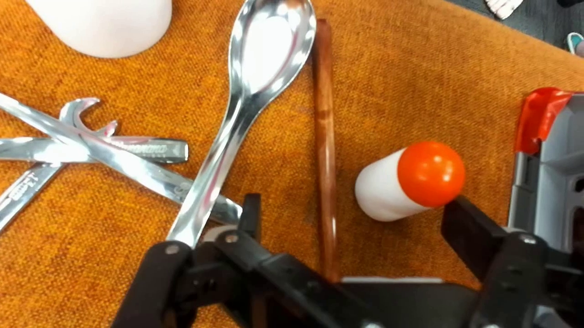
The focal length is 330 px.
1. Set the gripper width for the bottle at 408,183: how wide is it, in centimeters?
~2.9cm
